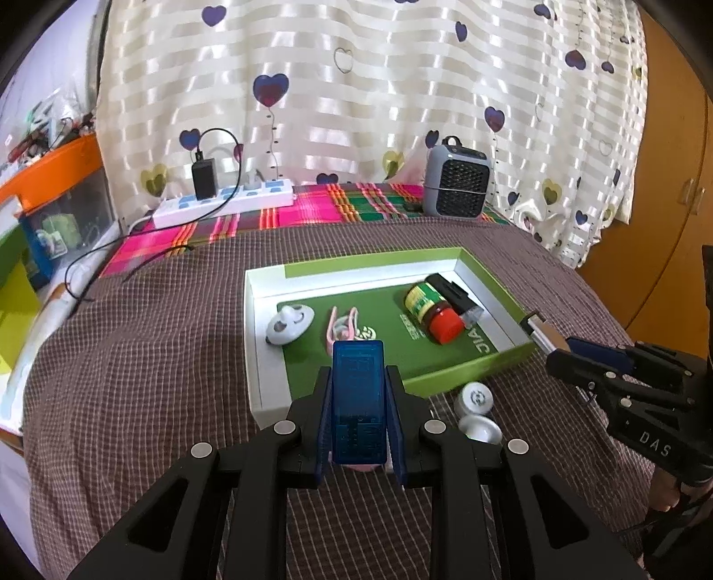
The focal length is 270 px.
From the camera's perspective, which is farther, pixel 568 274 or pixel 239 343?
pixel 568 274

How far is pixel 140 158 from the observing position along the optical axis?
0.348 meters

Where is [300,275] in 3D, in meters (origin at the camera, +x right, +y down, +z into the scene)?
(-0.054, -0.027, 0.260)

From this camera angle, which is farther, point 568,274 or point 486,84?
point 486,84

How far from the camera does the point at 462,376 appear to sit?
0.617 ft

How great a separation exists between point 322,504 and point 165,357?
180 mm

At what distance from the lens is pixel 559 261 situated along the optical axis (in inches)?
15.42

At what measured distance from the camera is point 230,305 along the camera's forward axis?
25.0 centimetres

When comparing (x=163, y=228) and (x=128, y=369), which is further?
(x=163, y=228)

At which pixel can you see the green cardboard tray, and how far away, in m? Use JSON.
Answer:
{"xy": [473, 375], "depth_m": 0.194}

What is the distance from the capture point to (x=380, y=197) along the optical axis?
493 mm

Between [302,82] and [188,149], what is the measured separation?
250 mm

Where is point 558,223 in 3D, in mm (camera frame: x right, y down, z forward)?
(611, -240, 637)

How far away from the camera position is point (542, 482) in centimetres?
4.6

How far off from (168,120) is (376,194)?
1.450 ft

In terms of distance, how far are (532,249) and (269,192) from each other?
1.535 ft

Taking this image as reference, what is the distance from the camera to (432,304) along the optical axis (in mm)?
227

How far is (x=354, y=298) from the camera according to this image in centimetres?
27.0
